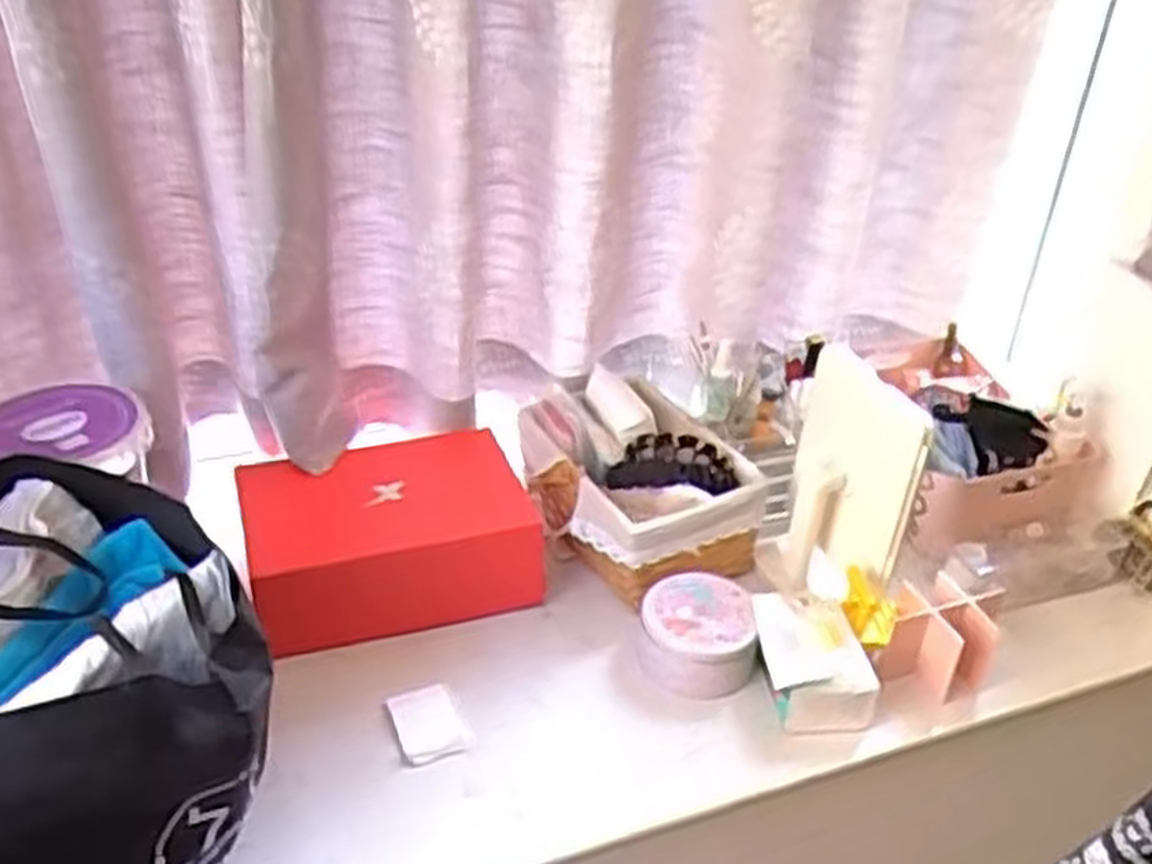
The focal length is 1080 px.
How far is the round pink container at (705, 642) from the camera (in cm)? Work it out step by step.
Edge pixels: (698, 571), (698, 699)
Physical size ≈ 14.3 cm
Size in the image = 699 − 571 = 128 px
Depth = focal length × physical size / size in the image = 1080 × 14.3 / 128 = 120.7 cm
